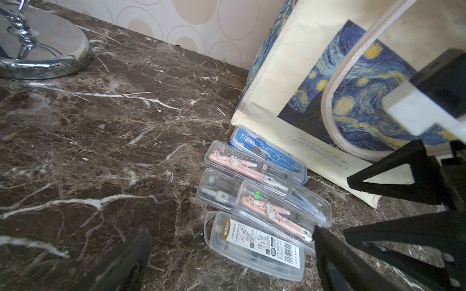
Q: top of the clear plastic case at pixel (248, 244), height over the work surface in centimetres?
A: 1.9 centimeters
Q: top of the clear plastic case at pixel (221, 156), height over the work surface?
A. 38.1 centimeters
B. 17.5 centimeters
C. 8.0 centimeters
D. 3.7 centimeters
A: D.
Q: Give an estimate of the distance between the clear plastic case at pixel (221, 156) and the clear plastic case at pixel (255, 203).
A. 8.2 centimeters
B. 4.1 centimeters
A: A.
